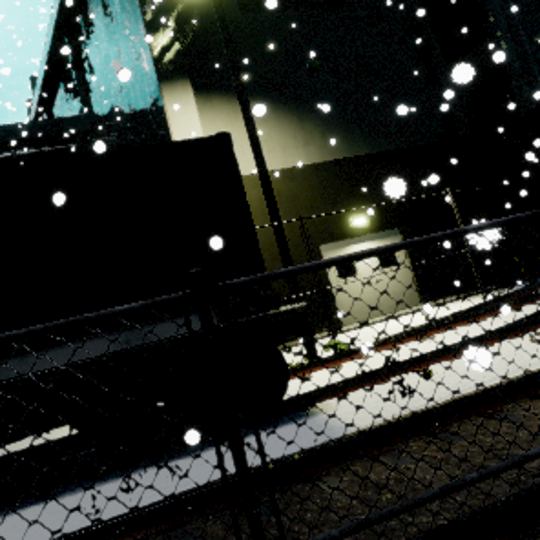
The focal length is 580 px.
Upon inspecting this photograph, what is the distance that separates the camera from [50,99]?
32.1 meters

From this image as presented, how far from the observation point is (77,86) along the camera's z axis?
979 inches

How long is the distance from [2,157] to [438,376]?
63.2 ft

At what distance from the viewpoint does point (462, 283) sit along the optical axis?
20.6 m

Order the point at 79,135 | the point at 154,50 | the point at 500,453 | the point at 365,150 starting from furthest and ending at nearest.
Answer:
the point at 79,135
the point at 365,150
the point at 154,50
the point at 500,453

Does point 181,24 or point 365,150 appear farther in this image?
point 365,150

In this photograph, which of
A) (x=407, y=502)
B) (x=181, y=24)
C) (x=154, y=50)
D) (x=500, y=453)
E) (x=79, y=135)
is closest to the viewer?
(x=407, y=502)

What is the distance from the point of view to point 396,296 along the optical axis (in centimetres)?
1946

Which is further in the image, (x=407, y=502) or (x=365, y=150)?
(x=365, y=150)

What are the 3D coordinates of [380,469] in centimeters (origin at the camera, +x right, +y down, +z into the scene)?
(94, 179, 603)

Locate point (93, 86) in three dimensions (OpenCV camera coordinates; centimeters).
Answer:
(-778, -818, 2418)

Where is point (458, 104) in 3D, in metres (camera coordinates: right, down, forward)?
(6.16, -5.72, 20.86)

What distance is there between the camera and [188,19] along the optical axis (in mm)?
17220

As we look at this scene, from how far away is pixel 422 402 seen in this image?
27.7 feet

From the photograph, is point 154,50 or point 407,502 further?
point 154,50

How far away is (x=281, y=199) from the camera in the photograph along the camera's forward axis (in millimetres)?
17950

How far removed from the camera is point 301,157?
727 inches

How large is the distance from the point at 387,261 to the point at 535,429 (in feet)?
43.5

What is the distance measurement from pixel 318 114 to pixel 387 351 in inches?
371

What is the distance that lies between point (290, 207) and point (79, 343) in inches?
460

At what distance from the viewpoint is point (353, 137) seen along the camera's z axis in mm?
19396

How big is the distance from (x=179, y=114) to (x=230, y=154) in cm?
853

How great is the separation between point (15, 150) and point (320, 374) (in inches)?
690
